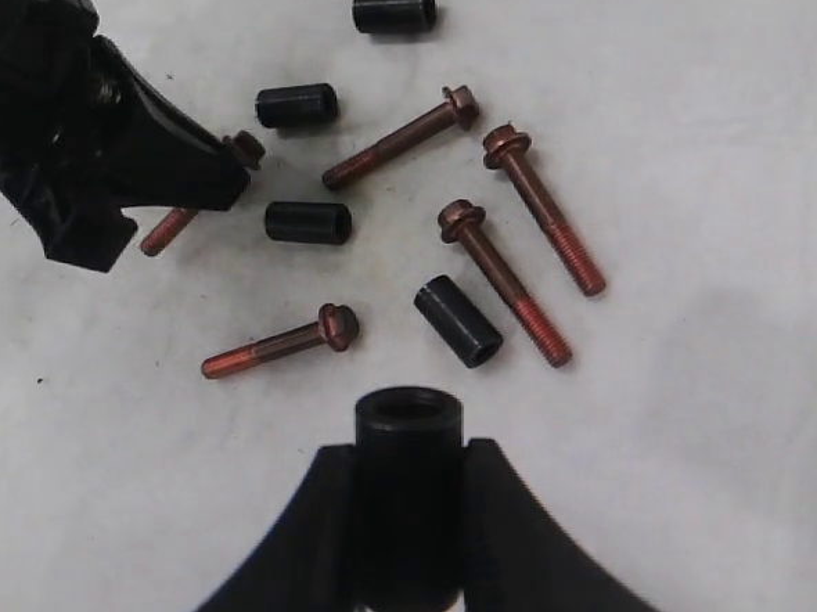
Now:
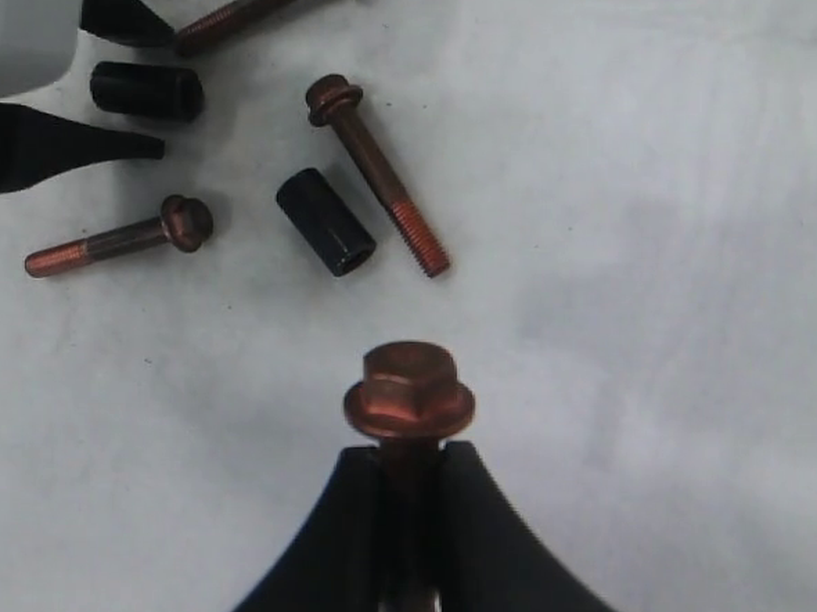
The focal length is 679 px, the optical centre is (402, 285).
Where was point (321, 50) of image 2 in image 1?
[450, 181]
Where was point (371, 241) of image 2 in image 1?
[499, 336]
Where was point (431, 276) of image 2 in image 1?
[555, 366]
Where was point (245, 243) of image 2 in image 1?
[386, 343]
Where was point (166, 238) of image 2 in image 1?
[322, 339]
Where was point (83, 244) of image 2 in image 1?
[252, 348]
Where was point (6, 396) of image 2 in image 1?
[177, 486]
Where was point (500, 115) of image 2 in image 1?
[609, 225]
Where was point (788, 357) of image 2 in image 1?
out of view
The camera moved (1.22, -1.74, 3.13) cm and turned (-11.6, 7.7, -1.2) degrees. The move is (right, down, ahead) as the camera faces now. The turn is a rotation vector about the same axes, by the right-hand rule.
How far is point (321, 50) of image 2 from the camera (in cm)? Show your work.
Match in image 1: (450, 181)
Lens distortion: small
With the camera's turn undone = (450, 181) rotated by (11.6, -7.7, 1.2) degrees = (362, 34)
Shift in x = 362 - 321 = 41 px
Pixels from centre = 362 - 402 = -40 px
Depth = (focal length * move right - pixels from centre * move ahead) / shift = (679 * 1.22 - (-40) * 3.13) / 41 = (828.38 - (-125.2)) / 41 = 953.58 / 41 = 23.3 cm
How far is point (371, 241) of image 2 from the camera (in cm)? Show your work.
Match in image 1: (499, 336)
Lens distortion: small
With the camera's turn undone = (499, 336) rotated by (11.6, -7.7, 1.2) degrees = (407, 199)
Shift in y = 199 - 241 = -42 px
Pixels from centre = 199 - 285 = -86 px
Depth = (focal length * move down - pixels from centre * move ahead) / shift = (679 * (-1.74) - (-86) * 3.13) / (-42) = (-1181.46 - (-269.18)) / (-42) = -912.28 / (-42) = 21.7 cm
